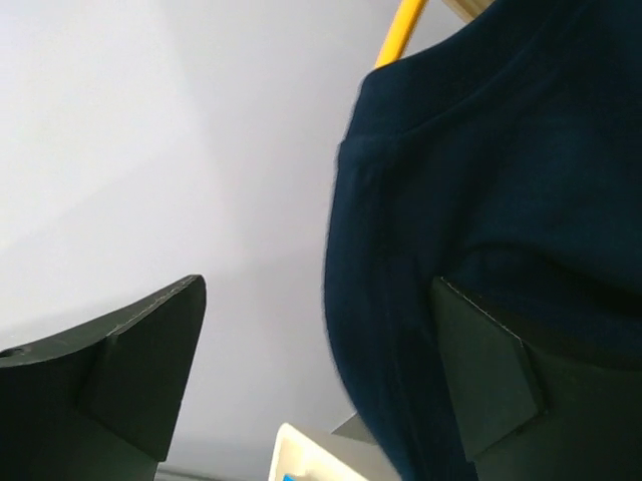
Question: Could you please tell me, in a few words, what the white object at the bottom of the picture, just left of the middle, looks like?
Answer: A white bin or container

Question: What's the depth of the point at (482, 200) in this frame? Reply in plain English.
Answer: Around 17 cm.

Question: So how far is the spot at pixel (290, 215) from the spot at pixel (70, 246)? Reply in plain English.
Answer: Roughly 31 cm.

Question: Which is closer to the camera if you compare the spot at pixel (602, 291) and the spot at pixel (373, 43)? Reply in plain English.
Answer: Should be the spot at pixel (602, 291).

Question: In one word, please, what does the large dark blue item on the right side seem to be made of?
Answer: Fabric

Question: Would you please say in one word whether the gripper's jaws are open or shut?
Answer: Open

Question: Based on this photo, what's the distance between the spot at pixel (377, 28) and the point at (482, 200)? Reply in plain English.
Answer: 31 cm or so.

